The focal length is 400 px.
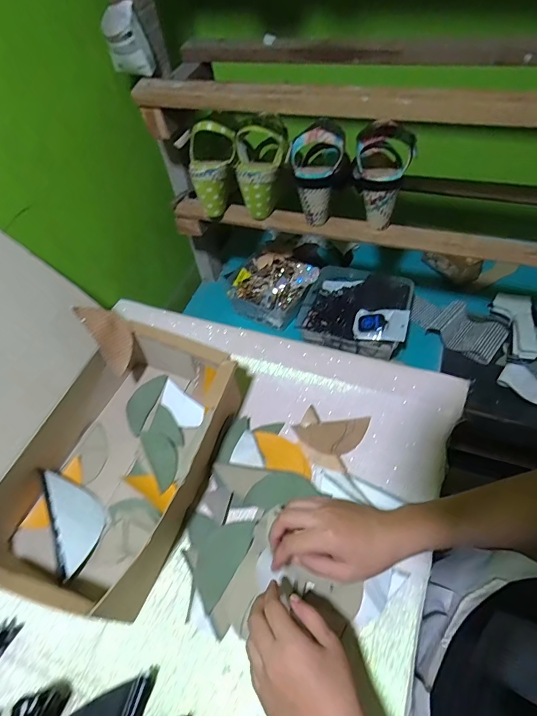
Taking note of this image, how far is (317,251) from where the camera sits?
38.90 inches

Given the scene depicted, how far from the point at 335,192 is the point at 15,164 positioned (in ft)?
1.64

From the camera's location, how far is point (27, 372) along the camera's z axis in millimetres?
495

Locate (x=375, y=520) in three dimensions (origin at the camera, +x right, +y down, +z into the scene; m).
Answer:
(0.101, 0.154, 0.381)

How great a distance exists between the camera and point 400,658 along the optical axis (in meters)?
0.42

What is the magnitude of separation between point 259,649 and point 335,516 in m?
0.13

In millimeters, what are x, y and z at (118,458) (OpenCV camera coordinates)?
(-216, 144, 578)

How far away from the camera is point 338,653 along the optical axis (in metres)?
0.33

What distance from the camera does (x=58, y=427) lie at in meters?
0.54

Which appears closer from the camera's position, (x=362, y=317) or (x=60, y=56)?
(x=60, y=56)

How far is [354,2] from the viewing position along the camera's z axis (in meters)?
0.77

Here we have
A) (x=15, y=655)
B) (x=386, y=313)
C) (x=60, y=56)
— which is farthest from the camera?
(x=386, y=313)

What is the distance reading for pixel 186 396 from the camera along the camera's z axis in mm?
611

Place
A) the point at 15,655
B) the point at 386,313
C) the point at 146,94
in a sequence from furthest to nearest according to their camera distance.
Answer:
the point at 386,313 > the point at 146,94 > the point at 15,655

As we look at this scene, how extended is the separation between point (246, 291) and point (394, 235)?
32.8cm

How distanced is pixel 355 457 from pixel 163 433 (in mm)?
276

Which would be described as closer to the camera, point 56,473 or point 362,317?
point 56,473

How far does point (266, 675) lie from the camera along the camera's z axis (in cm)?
33.0

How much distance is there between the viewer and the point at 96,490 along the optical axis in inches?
21.91

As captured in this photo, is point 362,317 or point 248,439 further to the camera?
point 362,317

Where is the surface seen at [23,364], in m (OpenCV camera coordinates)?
(-0.301, 0.008, 0.494)

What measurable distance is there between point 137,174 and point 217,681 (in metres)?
0.76

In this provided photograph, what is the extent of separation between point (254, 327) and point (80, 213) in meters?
0.39
